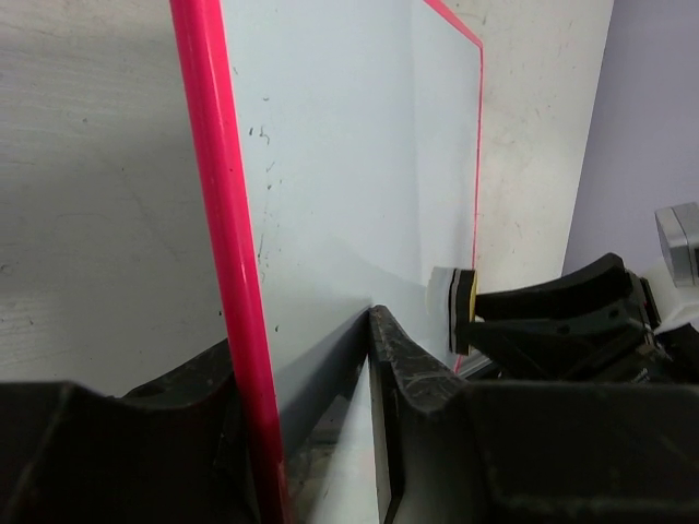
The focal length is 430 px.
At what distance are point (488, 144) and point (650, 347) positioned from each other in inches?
10.63

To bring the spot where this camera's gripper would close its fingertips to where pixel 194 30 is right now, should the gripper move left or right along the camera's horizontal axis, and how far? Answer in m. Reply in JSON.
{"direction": "left", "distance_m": 0.018}

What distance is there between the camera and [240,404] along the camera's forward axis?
8.6 cm

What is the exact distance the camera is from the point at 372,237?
0.484 ft

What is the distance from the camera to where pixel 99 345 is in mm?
217

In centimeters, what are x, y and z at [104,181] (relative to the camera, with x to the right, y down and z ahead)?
(-11.3, -4.0, 20.2)

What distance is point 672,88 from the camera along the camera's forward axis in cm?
65.8

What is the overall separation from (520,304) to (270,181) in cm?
30.9

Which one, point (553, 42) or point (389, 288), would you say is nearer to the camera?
point (389, 288)

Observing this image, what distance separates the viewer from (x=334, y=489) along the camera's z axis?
133mm

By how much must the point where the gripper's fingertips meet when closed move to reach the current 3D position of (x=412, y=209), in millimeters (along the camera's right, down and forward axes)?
(36, -42, 37)

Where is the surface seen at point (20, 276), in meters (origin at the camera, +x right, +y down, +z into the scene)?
(-0.141, 0.005, 0.186)

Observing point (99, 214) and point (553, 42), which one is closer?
point (99, 214)

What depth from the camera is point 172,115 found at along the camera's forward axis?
218mm

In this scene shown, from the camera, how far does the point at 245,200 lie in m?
0.081

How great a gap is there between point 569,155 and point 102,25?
2.160ft

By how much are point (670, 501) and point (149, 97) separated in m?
0.236

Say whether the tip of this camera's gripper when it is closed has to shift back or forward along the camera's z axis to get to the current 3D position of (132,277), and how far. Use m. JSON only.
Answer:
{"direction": "forward", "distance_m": 0.072}

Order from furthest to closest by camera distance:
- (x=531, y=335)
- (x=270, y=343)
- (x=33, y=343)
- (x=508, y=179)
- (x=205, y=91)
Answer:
(x=508, y=179) → (x=531, y=335) → (x=33, y=343) → (x=270, y=343) → (x=205, y=91)

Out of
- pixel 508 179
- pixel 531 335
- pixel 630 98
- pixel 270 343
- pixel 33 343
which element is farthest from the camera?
pixel 630 98

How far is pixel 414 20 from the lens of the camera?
17.3cm

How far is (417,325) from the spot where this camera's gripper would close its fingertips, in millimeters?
80

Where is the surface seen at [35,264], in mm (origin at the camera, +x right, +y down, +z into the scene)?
(-137, -1, 189)

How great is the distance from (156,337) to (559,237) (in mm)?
661

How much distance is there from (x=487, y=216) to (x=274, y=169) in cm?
44.7

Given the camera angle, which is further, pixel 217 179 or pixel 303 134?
pixel 303 134

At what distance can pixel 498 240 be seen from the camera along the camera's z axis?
0.533m
